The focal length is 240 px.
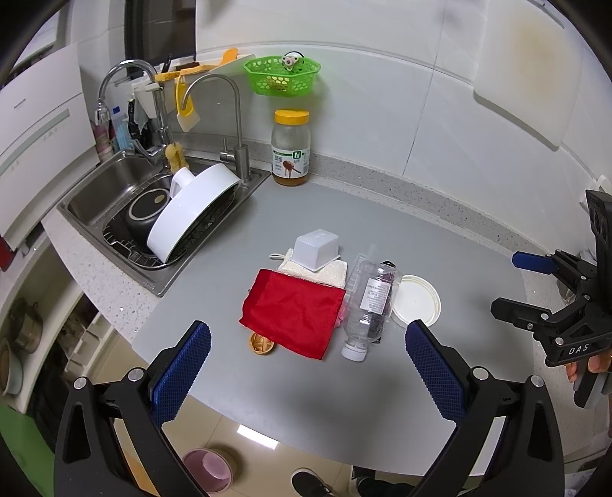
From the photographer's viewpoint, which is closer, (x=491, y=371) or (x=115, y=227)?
(x=491, y=371)

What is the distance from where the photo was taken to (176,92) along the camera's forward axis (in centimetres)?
32.7

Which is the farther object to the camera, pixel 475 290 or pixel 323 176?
pixel 323 176

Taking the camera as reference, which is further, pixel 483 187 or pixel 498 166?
pixel 483 187

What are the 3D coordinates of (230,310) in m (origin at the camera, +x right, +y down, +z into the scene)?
(-0.116, 0.077, 0.330)

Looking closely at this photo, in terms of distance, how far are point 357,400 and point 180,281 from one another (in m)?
0.33

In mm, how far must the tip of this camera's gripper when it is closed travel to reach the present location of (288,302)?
174

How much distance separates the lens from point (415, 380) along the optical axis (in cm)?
27.8

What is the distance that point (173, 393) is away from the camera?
66 mm

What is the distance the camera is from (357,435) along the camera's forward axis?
23.0 centimetres

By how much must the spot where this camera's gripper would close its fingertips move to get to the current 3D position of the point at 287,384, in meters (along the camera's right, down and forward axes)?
(-0.027, 0.127, 0.141)

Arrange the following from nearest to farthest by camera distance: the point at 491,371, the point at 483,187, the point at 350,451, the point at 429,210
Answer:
the point at 350,451 → the point at 491,371 → the point at 483,187 → the point at 429,210

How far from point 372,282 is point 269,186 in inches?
13.49

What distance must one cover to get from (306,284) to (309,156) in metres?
0.33

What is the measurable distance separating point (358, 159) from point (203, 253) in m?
0.40

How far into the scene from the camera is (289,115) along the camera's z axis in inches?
15.97

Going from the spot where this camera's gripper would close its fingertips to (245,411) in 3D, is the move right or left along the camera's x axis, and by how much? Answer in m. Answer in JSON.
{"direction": "left", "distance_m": 0.079}

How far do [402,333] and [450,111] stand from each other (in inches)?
17.04

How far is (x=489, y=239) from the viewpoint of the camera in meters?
0.48

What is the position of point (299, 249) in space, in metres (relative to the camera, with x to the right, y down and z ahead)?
(-0.014, -0.013, 0.352)

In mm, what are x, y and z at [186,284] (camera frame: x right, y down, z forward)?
(-202, 43, 349)

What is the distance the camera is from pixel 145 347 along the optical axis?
0.890ft

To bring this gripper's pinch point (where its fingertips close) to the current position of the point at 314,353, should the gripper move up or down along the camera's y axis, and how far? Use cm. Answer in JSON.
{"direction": "down", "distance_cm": 8.3}

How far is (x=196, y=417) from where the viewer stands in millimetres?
826

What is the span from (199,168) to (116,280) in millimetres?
395

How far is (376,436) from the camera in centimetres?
22.9

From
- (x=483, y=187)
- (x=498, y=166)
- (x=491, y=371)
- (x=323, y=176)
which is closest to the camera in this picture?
(x=491, y=371)
